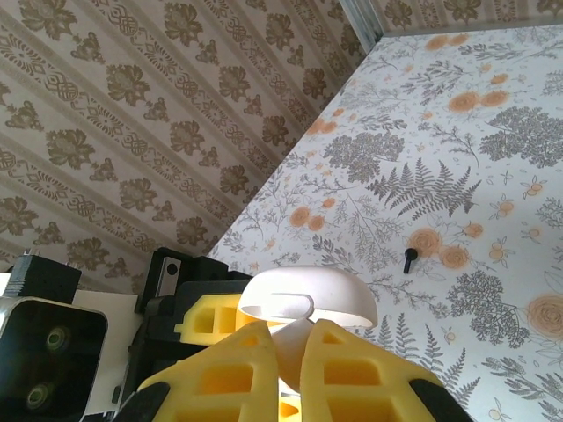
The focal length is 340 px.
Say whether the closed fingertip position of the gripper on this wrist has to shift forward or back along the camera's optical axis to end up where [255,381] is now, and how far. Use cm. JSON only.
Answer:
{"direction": "back", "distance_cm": 3.0}

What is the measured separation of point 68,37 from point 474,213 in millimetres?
618

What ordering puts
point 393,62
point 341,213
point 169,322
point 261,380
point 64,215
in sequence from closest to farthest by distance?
1. point 261,380
2. point 169,322
3. point 341,213
4. point 64,215
5. point 393,62

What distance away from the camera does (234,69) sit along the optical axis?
0.661 metres

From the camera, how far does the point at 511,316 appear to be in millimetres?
331

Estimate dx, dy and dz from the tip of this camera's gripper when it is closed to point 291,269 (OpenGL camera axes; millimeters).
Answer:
(1, 17, -13)

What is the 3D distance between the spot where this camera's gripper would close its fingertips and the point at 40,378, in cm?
8.5

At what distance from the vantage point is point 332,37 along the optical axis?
2.480 ft

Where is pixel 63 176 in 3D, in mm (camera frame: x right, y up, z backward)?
(-366, 57, -565)

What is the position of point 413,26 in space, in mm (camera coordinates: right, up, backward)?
(272, 388, -718)

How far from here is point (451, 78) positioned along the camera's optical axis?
1.808 feet

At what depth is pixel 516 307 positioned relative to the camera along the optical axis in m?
0.332

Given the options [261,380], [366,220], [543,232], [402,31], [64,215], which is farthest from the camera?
[402,31]

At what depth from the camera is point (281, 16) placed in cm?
67.6

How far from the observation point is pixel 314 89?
77.6cm

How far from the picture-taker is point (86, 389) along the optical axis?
0.126 m

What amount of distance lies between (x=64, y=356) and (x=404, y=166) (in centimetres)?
48.1

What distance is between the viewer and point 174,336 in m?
0.143

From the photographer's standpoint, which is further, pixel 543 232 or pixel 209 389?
pixel 543 232

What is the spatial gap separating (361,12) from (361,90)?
21.6 centimetres

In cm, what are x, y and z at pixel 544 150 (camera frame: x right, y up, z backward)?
(30.6, 7.1, -40.0)

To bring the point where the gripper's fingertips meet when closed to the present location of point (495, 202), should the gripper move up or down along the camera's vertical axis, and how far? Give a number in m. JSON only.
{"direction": "up", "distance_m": 0.045}

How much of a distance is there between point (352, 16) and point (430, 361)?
0.715 metres

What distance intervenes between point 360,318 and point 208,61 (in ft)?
2.090

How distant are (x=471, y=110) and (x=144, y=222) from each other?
59.3 centimetres

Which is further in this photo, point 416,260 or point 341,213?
point 341,213

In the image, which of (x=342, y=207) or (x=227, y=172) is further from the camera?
(x=227, y=172)
